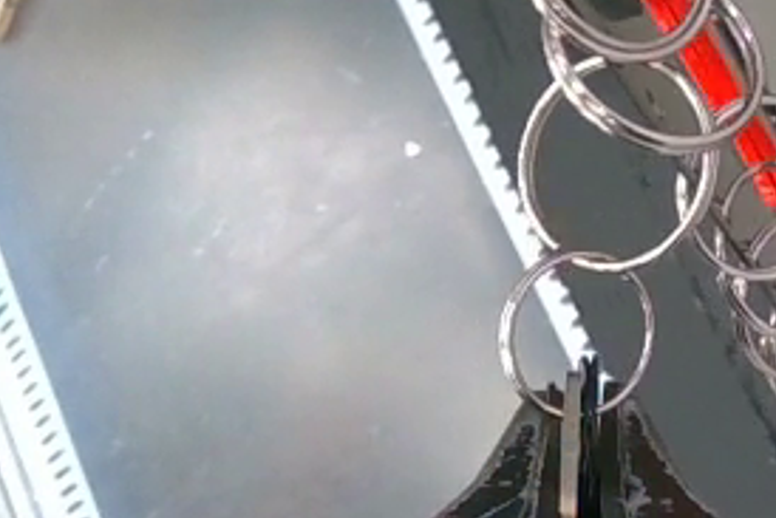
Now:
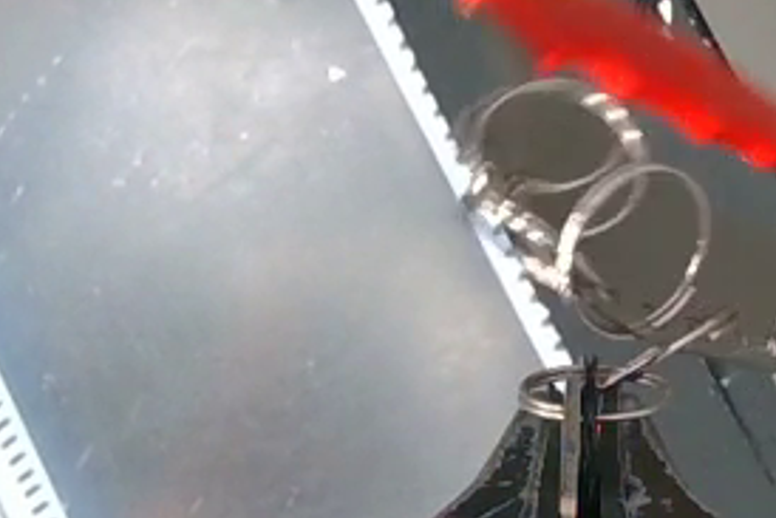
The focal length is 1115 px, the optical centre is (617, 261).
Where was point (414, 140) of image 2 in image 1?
[486, 212]
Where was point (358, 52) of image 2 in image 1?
[434, 128]
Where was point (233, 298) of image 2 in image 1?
[302, 366]
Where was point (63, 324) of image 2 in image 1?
[135, 390]
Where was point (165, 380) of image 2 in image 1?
[231, 447]
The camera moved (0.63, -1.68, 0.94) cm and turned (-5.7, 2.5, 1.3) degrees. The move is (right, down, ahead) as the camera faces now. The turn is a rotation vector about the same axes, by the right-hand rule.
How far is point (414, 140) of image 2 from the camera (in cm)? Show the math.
Same point in image 1: (486, 212)
Lens distortion: small
With the camera's turn undone = (486, 212) rotated by (5.7, -2.5, -1.3) degrees = (433, 103)
Disparity in y = 103 - 140 = -37 px
Pixels from centre = 103 - 261 = -158 px
Depth = (focal length * move down - pixels from centre * move ahead) / disparity = (1115 * (-1.68) - (-158) * 0.94) / (-37) = (-1873.2 - (-148.52)) / (-37) = -1724.68 / (-37) = 46.6 cm
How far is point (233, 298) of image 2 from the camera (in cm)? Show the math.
Same point in image 1: (302, 366)
Lens distortion: small
With the camera's turn undone = (302, 366) rotated by (5.7, -2.5, -1.3) degrees = (252, 263)
Disparity in y = 263 - 298 = -35 px
Pixels from centre = 263 - 261 = 2 px
Depth = (focal length * move down - pixels from centre * move ahead) / disparity = (1115 * (-1.68) - 2 * 0.94) / (-35) = (-1873.2 - 1.88) / (-35) = -1875.08 / (-35) = 53.6 cm
